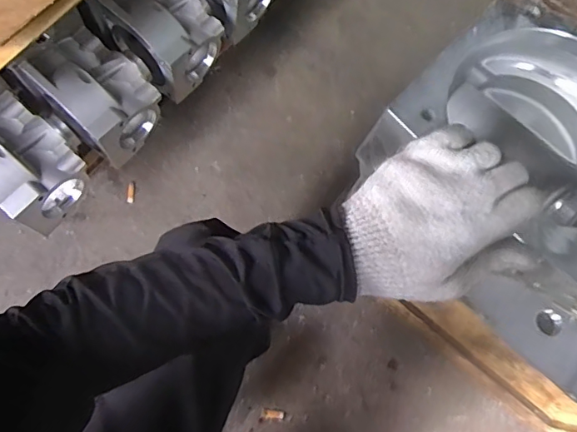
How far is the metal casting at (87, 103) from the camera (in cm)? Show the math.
Edge pixels: (30, 49), (138, 150)
Real span ≈ 23.8 cm
Apparent span = √((138 - 30)² + (150 - 49)²) = 148 px
Focal length ≈ 490 px
Depth = focal length × real span / apparent span = 490 × 23.8 / 148 = 78.8 cm
